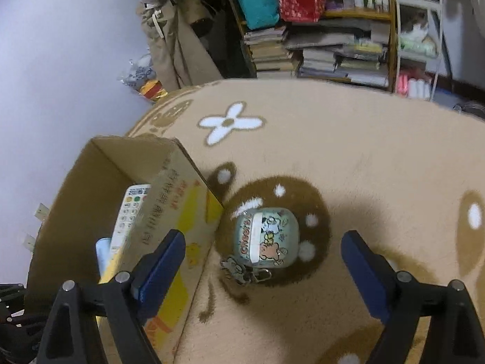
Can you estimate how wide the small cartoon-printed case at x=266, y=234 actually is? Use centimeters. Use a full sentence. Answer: In reality, the small cartoon-printed case at x=266, y=234 is 5.4 cm wide.
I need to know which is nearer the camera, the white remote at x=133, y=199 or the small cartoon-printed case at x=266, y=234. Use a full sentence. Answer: In the depth comparison of the white remote at x=133, y=199 and the small cartoon-printed case at x=266, y=234, the closer one is the small cartoon-printed case.
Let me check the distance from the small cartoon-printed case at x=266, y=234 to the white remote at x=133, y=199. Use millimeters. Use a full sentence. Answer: The estimated distance from the white remote at x=133, y=199 to the small cartoon-printed case at x=266, y=234 is 159 mm.
